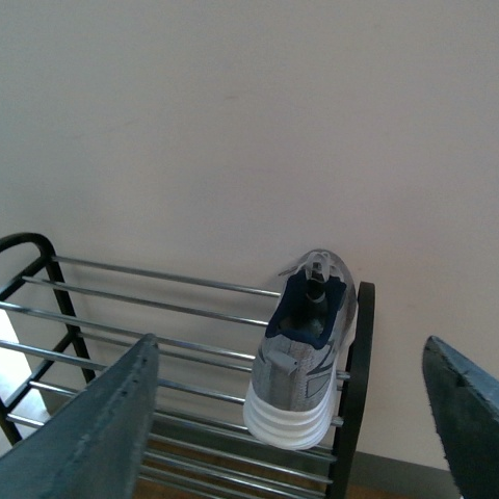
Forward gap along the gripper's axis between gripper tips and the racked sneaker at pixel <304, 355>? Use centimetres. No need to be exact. 18 centimetres
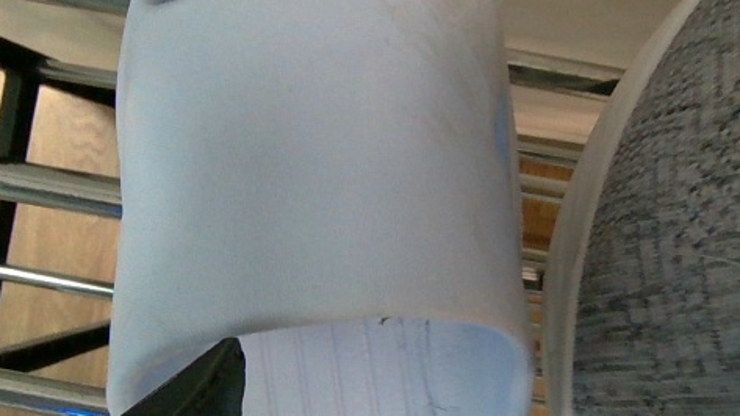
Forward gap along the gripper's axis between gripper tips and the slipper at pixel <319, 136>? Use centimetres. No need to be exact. 4 centimetres
